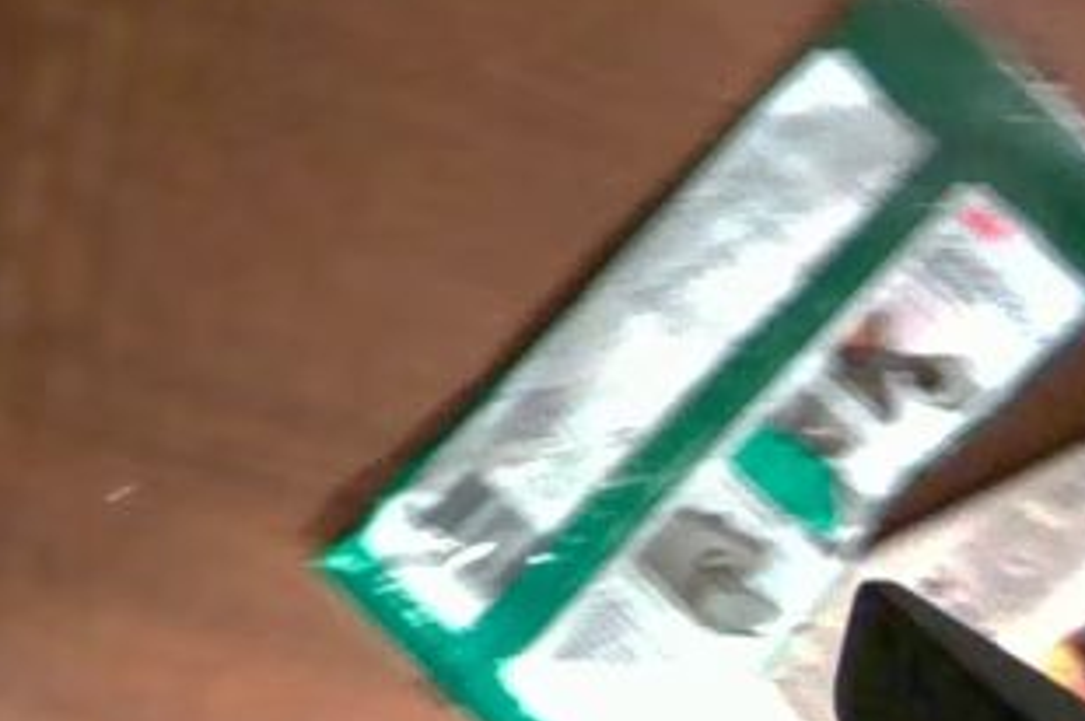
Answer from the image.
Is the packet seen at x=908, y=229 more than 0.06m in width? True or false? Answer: true
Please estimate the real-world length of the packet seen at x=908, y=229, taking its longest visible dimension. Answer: 0.304m
